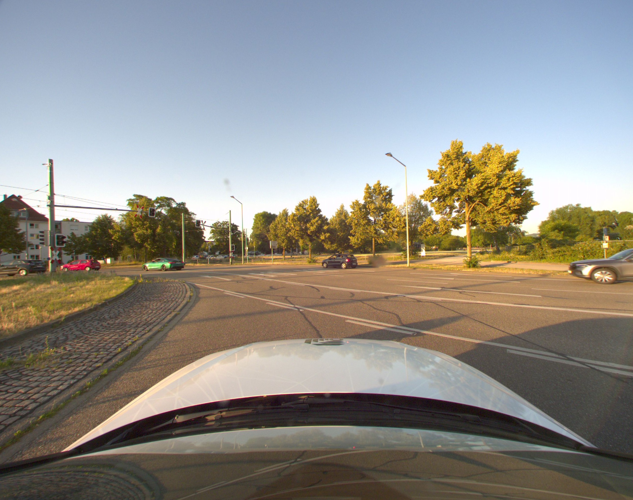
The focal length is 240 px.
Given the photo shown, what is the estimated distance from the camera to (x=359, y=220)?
2653 centimetres

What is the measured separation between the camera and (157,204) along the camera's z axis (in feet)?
148

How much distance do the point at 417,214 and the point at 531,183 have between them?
1314cm

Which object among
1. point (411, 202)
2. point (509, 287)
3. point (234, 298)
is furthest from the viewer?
point (411, 202)

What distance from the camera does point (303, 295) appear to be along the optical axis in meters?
8.44

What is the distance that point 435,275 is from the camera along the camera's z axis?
15.3 m

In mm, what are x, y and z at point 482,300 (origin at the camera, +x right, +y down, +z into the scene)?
(4969, 1573, 7301)

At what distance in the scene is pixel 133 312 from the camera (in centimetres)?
587

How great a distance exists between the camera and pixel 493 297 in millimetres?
7647

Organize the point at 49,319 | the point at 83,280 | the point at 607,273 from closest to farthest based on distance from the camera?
the point at 49,319 → the point at 607,273 → the point at 83,280

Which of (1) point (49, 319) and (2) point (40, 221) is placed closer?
(1) point (49, 319)

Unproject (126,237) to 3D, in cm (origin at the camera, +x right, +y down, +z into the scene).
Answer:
(-3209, -183, 3912)

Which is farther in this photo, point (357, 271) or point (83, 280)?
point (357, 271)

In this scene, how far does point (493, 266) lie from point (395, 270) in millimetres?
8656

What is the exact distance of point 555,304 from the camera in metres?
6.61

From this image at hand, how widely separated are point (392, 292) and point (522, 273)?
11385 mm

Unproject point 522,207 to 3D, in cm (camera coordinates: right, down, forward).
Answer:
(1484, -296, 1745)

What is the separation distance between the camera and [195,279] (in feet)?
48.8

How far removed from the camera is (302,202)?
1355 inches

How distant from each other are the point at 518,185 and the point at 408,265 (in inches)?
393

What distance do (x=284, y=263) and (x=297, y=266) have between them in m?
8.64

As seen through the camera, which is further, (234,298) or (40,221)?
(40,221)

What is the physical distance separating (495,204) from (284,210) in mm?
35907
